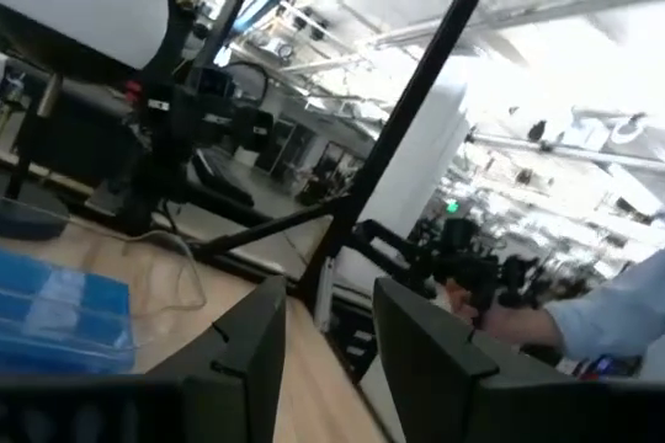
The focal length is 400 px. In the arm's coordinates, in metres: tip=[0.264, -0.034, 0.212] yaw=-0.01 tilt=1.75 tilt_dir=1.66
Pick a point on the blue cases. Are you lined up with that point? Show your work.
Blue cases: at (16, 321)
Where the gripper would land if it went straight down: below the image
Offset right in the image ≈ -0.160 m
Offset up in the image ≈ 0.184 m
Image right, in the arm's axes = (cos(yaw), sin(yaw)) = (cos(-0.01), sin(-0.01)) = (1.000, -0.010)
Image up, in the arm's axes = (-sin(yaw), cos(yaw)) = (0.010, 1.000)
Move = offset right * image right + offset up * image up = -0.160 * (1.000, -0.010) + 0.184 * (0.010, 1.000) = (-0.158, 0.186) m
New position = tip + move = (0.264, -0.034) + (-0.158, 0.186) = (0.106, 0.152) m
Distance to move = sqrt((-0.158)^2 + 0.186^2) = 0.244 m
Lined up (within 0.02 m)? 0.244 >= 0.02, so no
